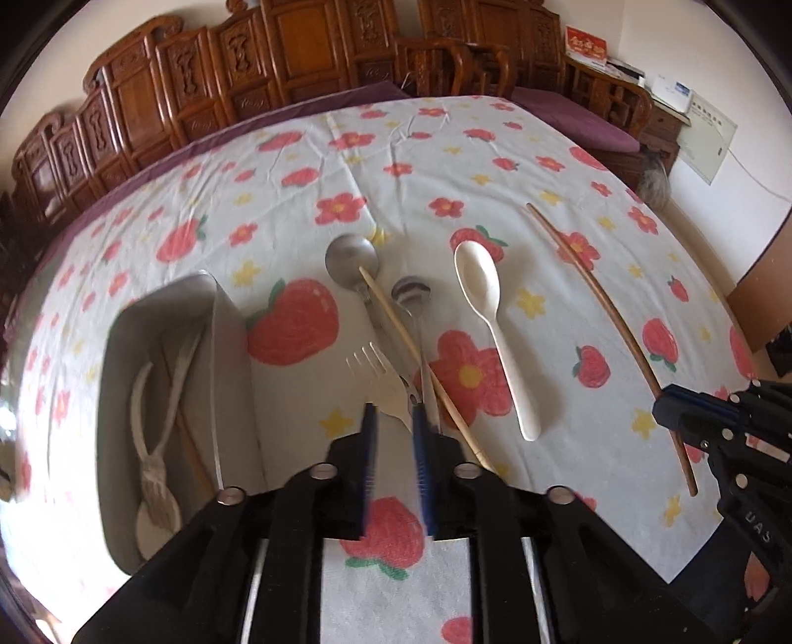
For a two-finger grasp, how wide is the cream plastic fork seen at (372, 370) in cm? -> 2.7 cm
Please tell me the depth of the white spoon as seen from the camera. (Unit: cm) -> 23.1 cm
